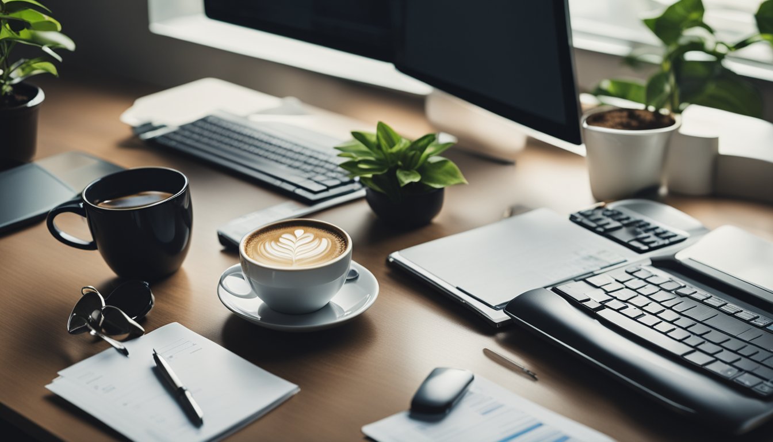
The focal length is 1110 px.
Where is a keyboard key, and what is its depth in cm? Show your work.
Position in the image: (645, 332)
Endpoints: (600, 311), (687, 352)
Size in the image = √((687 − 600)² + (352 − 311)²) = 96 px
Real size ≈ 8.6 cm
Depth = focal length × real size / size in the image = 1110 × 8.6 / 96 = 99.4 cm
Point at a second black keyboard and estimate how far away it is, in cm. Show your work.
Position in the image: (263, 157)
Endpoints: (152, 138), (360, 188)
Size in the image = √((360 − 152)² + (188 − 138)²) = 214 px
Real size ≈ 27.4 cm
Depth = focal length × real size / size in the image = 1110 × 27.4 / 214 = 142.1 cm
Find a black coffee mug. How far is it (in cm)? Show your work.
Position in the image: (134, 226)
Endpoints: (48, 217), (191, 224)
Size in the image = √((191 − 48)² + (224 − 217)²) = 143 px
Real size ≈ 14.5 cm
Depth = focal length × real size / size in the image = 1110 × 14.5 / 143 = 112.6 cm
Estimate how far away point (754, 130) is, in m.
1.341
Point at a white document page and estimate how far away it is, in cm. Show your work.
Position in the image: (516, 255)
Endpoints: (404, 257), (634, 252)
Size in the image = √((634 − 404)² + (257 − 252)²) = 230 px
Real size ≈ 24.0 cm
Depth = focal length × real size / size in the image = 1110 × 24.0 / 230 = 115.8 cm
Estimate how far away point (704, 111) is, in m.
1.395
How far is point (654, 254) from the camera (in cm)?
116.2
